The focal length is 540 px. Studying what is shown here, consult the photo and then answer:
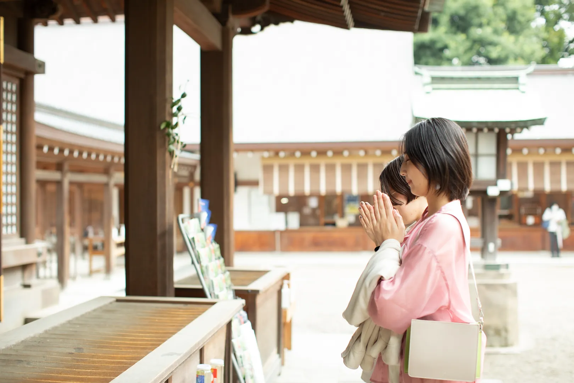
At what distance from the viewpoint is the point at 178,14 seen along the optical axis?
3.68m

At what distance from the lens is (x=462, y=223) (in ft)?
5.23

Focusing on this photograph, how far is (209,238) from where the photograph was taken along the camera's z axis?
3877 millimetres

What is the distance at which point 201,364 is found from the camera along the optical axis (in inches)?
93.3

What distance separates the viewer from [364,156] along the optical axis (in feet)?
46.3

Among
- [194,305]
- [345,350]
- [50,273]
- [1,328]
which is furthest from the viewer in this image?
[50,273]

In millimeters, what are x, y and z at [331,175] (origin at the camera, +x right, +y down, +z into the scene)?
(1174, -418, 14328)

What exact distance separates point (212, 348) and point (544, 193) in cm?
1550

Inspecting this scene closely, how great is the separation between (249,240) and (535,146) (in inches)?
312

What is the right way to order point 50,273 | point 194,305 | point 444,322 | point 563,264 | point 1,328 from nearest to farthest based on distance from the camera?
point 444,322
point 194,305
point 1,328
point 50,273
point 563,264

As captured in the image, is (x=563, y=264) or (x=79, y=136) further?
(x=563, y=264)

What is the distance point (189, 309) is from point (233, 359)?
1.32 ft

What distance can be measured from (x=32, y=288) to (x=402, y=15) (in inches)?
192

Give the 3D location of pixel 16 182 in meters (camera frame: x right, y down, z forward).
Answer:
(-3.12, -0.10, 6.23)

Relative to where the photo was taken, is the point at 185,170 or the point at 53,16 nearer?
the point at 53,16

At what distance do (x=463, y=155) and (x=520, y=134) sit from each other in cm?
1360

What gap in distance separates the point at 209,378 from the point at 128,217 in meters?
1.37

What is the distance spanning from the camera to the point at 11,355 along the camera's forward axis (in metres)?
2.15

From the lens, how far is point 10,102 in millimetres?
6086

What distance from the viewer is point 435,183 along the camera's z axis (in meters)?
1.63

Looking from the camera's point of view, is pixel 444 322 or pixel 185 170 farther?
pixel 185 170

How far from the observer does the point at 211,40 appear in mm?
4539

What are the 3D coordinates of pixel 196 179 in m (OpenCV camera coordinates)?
(-2.62, -0.35, 15.61)
